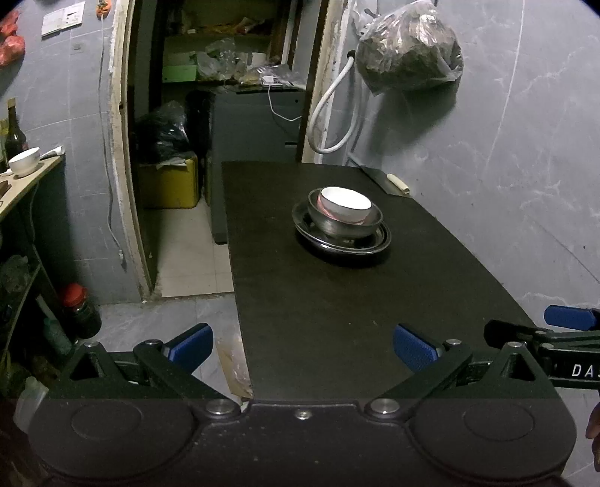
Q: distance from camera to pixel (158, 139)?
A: Pixel (158, 139) sits about 155.0 cm away.
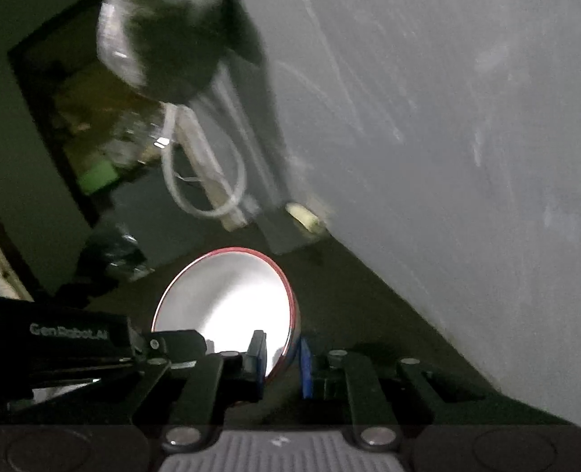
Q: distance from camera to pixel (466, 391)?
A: Pixel (466, 391) sits about 6.5 cm away.
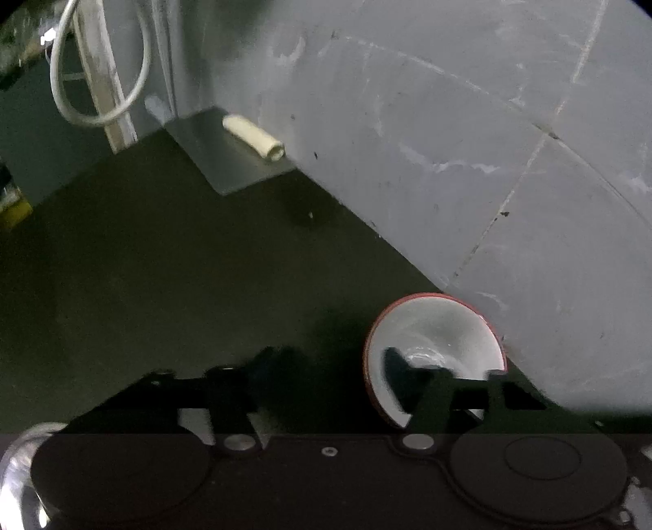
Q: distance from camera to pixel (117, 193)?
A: Pixel (117, 193) sits about 25.5 cm away.
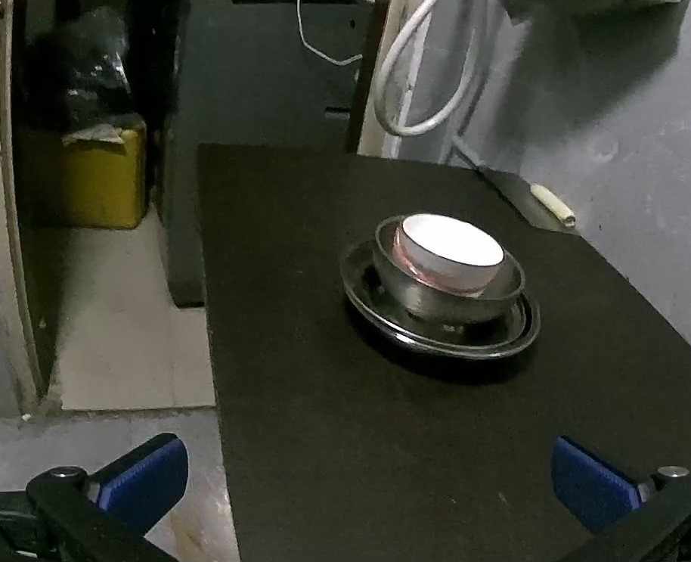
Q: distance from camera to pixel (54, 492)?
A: Pixel (54, 492) sits about 8.2 cm away.
